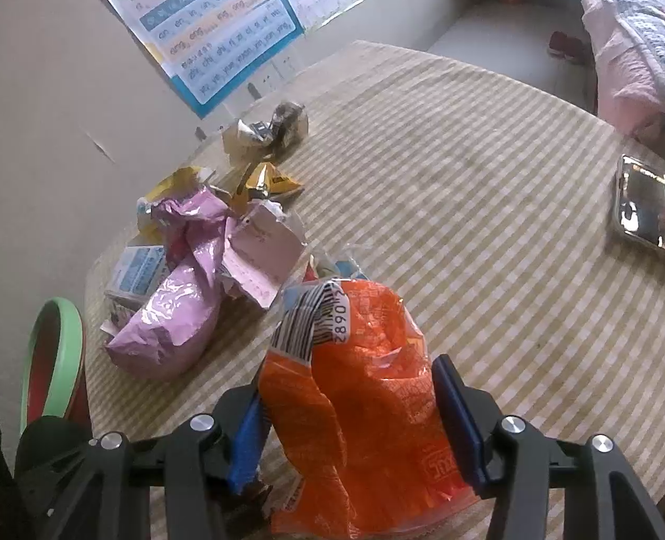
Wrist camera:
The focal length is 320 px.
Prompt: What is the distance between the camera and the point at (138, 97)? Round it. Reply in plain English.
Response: The point at (138, 97) appears at a camera distance of 49 centimetres.

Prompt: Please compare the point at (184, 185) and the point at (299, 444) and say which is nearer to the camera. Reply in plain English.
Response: When the point at (184, 185) and the point at (299, 444) are compared by distance to the camera, the closer is the point at (299, 444).

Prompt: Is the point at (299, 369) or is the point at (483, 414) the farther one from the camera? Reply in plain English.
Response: Between the point at (299, 369) and the point at (483, 414), the more distant from the lens is the point at (299, 369).

